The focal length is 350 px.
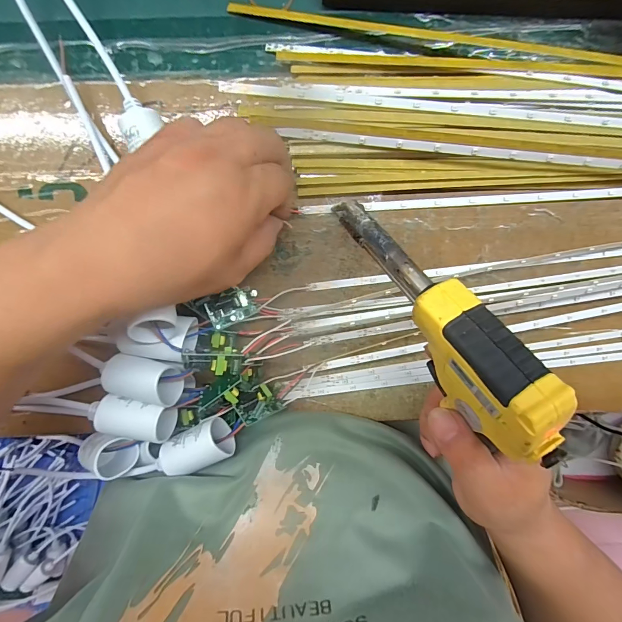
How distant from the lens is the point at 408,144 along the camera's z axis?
234 mm

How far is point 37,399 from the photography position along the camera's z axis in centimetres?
27.3

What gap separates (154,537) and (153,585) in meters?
0.022

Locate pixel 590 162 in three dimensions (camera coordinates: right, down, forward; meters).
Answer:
(0.187, -0.100, 0.225)

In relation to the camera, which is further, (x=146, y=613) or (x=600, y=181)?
(x=600, y=181)

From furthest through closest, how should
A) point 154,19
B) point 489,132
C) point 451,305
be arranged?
point 154,19, point 489,132, point 451,305

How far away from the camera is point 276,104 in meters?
0.234

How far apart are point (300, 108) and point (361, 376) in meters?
0.198

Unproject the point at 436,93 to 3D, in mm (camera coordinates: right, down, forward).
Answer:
(83, -143, 227)

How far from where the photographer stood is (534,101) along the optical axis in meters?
0.223

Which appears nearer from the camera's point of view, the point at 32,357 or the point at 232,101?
the point at 32,357

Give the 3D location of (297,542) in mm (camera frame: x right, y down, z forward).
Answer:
(-8, 145, 226)

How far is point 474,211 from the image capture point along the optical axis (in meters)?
0.257

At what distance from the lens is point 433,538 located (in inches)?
9.77

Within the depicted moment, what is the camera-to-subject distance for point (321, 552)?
0.725 feet

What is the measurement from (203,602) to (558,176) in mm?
341

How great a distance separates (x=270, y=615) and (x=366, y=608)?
0.177 ft

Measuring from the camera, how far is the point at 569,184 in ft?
0.788

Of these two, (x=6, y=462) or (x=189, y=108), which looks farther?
(x=6, y=462)

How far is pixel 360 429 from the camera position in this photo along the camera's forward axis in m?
0.285

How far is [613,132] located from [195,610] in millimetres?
381

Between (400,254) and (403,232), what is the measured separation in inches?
2.67

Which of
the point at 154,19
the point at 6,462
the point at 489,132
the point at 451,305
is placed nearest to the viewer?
the point at 451,305
